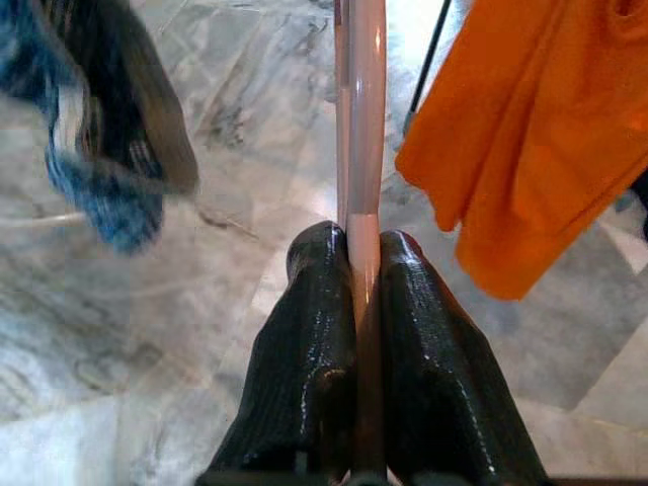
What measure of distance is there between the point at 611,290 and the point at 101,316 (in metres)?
1.071

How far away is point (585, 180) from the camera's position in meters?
0.446

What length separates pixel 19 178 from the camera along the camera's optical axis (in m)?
1.026

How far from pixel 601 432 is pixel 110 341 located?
0.928 m

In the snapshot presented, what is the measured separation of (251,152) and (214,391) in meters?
0.598

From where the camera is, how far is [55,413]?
73.9 cm

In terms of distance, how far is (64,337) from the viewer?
819 mm

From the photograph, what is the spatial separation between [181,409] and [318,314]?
2.561 feet

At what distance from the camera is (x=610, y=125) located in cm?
40.1

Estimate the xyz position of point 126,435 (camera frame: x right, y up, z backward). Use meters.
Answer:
(-0.344, -0.343, -0.718)

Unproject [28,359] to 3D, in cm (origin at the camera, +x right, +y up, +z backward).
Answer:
(-56.6, -23.3, -79.4)

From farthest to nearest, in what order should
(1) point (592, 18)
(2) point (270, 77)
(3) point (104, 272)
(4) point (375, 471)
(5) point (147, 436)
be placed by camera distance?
(2) point (270, 77) → (3) point (104, 272) → (5) point (147, 436) → (1) point (592, 18) → (4) point (375, 471)

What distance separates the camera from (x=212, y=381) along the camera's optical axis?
2.514 feet

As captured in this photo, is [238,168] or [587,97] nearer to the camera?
[587,97]

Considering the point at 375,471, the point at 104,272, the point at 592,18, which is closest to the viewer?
the point at 375,471

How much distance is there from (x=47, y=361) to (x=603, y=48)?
0.987 m

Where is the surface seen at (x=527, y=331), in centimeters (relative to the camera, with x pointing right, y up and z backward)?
(40.9, -18.7, -82.8)

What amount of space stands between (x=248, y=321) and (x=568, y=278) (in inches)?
27.17

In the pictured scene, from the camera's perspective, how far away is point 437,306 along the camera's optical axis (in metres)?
0.067

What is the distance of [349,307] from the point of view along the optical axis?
2.71 inches

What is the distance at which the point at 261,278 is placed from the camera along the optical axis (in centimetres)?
87.7

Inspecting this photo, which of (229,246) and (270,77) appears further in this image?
(270,77)

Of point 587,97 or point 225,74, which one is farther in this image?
point 225,74
